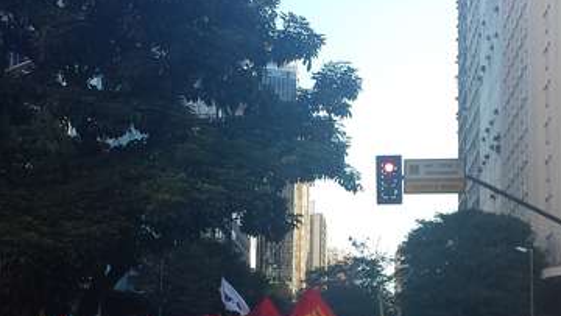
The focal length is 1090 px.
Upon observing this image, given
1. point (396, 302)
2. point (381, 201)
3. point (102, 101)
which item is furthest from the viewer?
point (396, 302)

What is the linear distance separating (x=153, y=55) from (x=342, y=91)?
4.25 m

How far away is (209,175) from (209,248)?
30750 mm

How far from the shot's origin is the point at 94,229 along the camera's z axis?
20.6 m

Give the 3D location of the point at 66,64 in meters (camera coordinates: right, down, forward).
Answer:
(-4.65, -2.02, 24.19)

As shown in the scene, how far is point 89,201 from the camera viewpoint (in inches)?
836

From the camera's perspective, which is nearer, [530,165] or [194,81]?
[194,81]

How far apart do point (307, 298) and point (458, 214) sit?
45122 mm

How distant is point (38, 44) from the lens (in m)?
23.1

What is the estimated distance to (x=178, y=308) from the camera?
183 ft

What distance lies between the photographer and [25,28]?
24.2m

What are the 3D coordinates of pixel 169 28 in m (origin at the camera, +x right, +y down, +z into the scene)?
(-2.34, -2.72, 23.44)

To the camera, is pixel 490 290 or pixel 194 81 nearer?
pixel 194 81

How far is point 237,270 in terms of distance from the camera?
64.8 metres

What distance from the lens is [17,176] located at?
22.3 metres

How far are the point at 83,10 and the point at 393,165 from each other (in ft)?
28.1

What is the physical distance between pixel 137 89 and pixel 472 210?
44.5 meters

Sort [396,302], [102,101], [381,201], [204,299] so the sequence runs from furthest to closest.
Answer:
[396,302], [204,299], [102,101], [381,201]

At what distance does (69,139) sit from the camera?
72.1 ft

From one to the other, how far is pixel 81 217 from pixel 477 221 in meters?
46.3

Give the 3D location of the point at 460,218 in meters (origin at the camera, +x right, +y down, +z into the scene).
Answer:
(10.73, 3.62, 64.76)

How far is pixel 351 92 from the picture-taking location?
81.4 feet
